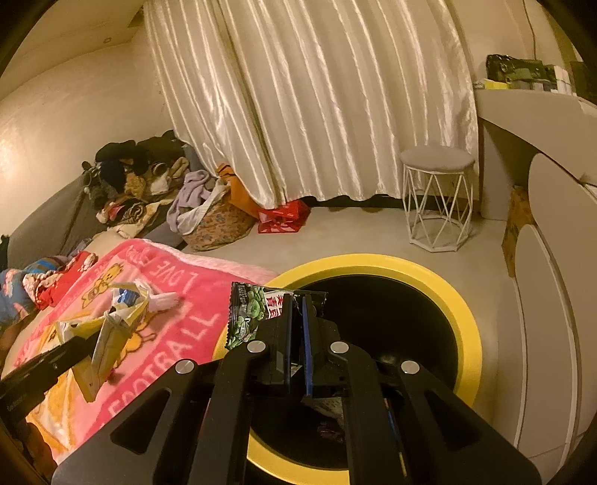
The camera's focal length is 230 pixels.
Tell me if the white wrapper at (112, 328) is nearer to the camera than 5 centimeters. Write 1 for yes and 0 for no.
Answer: 0
Report the depth value at the red bag at (284, 216). Use centimetres.
Answer: 154.2
Tell me the depth offset from the green snack wrapper at (254, 313) to the curtain at (317, 101). Use centimetres.
Answer: 95.8
How far is the point at (133, 258) from where the picture was taken in centimetres?
Answer: 56.9
How far is the floral basket at (213, 228) from where the picture was taken in centimetres?
Answer: 148.7
Find the depth of the point at (118, 166). Use centimetres.
Answer: 130.7
